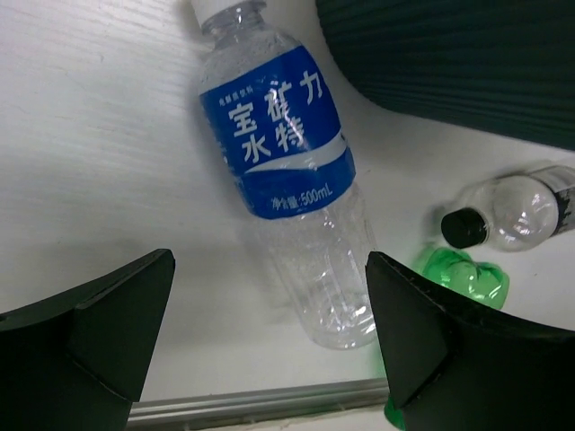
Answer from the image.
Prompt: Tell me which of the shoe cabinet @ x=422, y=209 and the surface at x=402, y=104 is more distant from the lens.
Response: I can't tell, because I don't see any shoe cabinet.

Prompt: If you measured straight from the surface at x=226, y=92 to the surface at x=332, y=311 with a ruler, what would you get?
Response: 13.6 centimetres

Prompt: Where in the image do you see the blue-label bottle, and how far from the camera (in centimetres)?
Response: x=282, y=144, 15.6 centimetres

